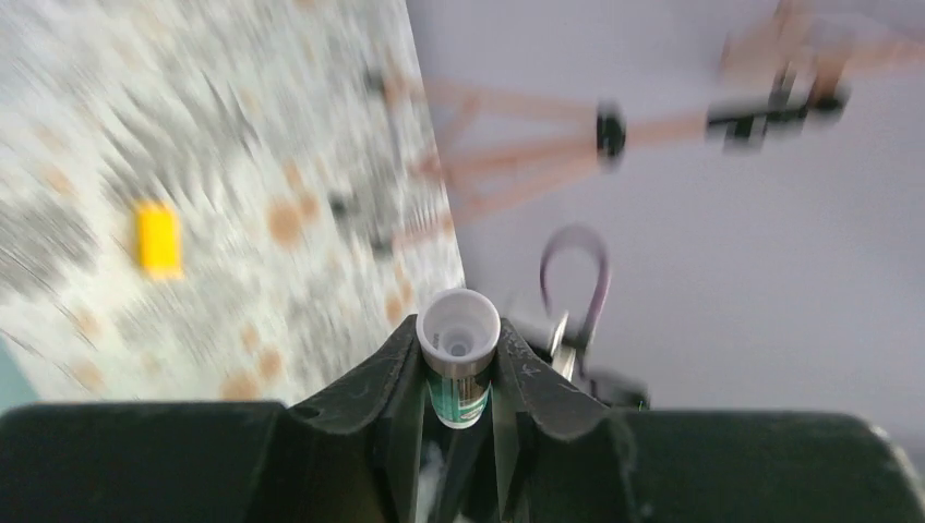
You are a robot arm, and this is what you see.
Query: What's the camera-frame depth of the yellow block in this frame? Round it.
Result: 35 cm
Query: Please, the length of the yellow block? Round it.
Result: 6 cm
